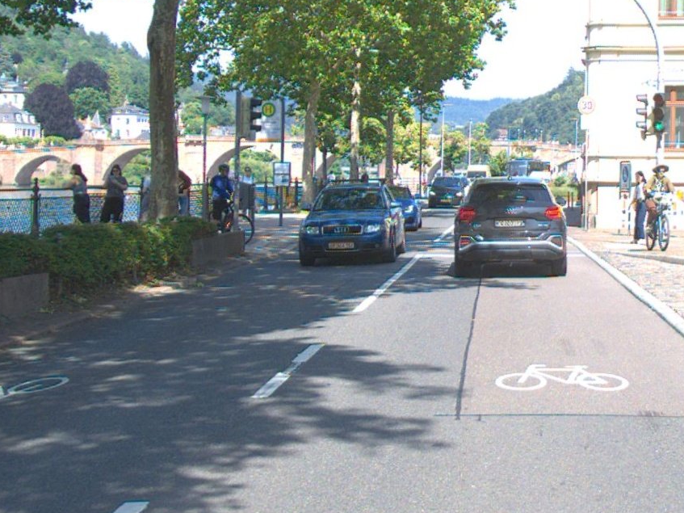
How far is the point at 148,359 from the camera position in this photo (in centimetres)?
1194

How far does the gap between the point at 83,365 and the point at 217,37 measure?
3783 cm

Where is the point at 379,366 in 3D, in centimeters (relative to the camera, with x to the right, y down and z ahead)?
(31, 86, 1079)

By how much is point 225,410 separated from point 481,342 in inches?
153

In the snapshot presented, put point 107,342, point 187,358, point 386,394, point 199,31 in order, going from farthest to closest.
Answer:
point 199,31 > point 107,342 > point 187,358 > point 386,394

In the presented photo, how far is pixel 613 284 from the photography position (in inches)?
719

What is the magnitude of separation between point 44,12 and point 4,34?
91 centimetres

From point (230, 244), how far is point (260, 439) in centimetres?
1858

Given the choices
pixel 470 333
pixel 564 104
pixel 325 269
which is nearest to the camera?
pixel 470 333

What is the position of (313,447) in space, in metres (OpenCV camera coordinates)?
(-0.15, 1.03, 7.62)

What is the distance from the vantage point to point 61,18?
90.3 feet

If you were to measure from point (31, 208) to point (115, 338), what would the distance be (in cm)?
1407

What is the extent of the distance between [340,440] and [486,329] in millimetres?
5645

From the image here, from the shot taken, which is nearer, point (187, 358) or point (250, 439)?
point (250, 439)

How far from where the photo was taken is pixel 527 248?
19.4 meters

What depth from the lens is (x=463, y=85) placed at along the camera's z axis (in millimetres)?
75444

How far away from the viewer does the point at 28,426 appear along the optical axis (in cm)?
884

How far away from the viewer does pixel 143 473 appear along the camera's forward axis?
7105 mm

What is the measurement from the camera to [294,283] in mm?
20272

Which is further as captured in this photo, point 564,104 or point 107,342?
point 564,104

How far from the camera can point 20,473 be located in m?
7.35

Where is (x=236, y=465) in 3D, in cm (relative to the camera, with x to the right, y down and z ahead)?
(-56, 107, 726)

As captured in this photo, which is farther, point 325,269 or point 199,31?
point 199,31
